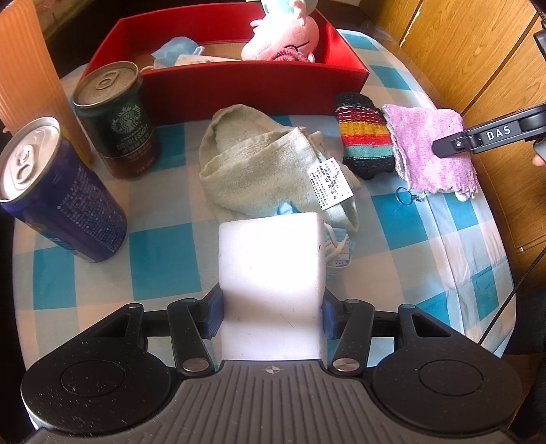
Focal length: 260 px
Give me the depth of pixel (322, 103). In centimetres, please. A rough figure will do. Around 25 cm.
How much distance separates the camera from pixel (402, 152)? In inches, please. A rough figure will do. Around 8 in.
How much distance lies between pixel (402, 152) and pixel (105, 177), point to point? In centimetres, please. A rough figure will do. Around 28 cm.
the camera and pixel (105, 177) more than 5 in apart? Yep.
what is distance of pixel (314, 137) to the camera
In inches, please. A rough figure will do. Around 8 in.
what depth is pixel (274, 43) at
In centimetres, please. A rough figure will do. Around 24 cm.
